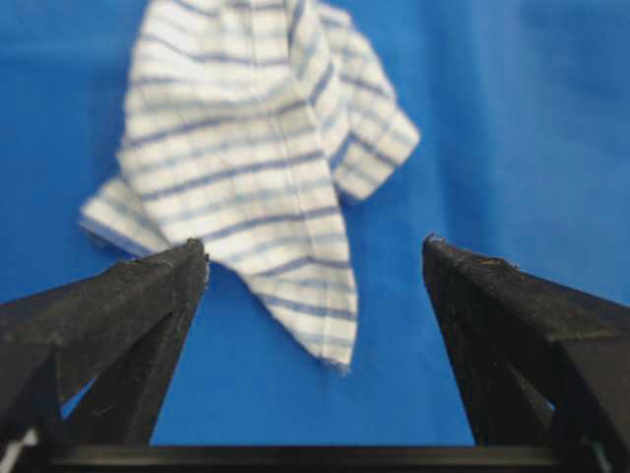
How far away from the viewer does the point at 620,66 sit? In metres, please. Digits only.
0.381
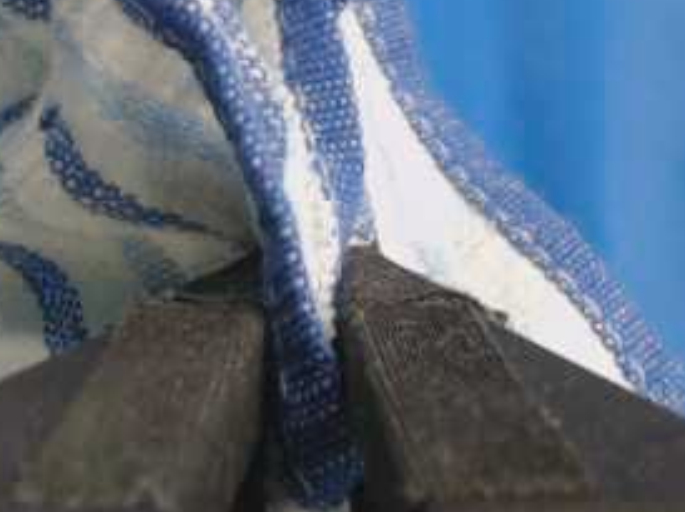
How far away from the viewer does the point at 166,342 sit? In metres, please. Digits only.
0.125
